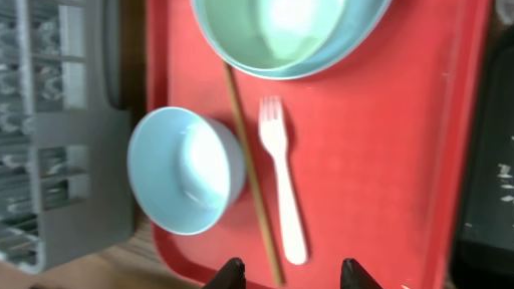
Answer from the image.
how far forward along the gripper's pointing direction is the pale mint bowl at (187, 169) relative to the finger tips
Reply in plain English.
Around 23.8 cm to go.

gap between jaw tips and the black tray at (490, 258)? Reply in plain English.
About 21.8 cm from the black tray at (490, 258).

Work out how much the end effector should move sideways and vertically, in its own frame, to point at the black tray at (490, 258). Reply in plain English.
Move the gripper 15.0 cm to the right and 10.3 cm down.

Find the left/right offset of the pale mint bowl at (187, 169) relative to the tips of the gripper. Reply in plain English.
11.4 cm to the left, more or less.

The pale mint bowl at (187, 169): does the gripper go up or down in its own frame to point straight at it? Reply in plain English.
It's down in the gripper's frame.

